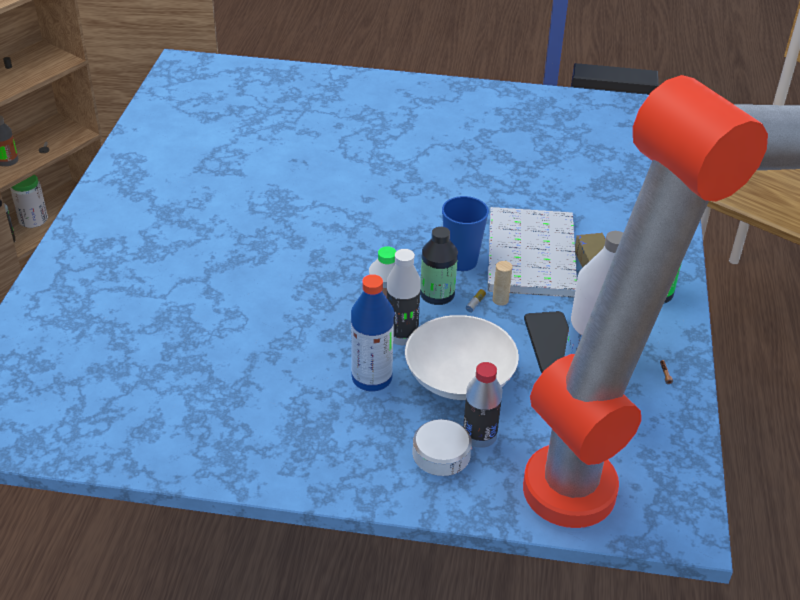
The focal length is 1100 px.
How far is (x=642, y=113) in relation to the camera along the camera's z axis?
4.064 ft

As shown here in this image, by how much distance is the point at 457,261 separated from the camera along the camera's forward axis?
6.311 feet

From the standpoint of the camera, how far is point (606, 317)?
1347 mm

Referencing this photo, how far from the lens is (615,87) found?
3175mm

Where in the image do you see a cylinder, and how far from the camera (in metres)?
(502,283), 1.840 metres

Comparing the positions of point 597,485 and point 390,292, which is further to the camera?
point 390,292

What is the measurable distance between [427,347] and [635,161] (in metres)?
0.710

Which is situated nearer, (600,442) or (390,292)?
(600,442)

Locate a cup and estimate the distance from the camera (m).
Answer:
(465, 228), 1.863 m

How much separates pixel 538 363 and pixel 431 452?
280 millimetres

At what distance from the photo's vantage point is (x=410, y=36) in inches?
169.96

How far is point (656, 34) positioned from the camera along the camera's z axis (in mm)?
4372

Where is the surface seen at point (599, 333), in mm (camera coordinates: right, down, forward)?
(246, 41, 1362)

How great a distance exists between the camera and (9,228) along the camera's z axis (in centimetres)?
280.1

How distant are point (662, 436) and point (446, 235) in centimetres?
46.6

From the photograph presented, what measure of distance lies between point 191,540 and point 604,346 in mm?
1438

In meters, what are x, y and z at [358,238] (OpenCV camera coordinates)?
(-0.075, -0.112, 2.003)

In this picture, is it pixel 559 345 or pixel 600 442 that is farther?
pixel 559 345

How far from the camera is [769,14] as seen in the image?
14.840 ft
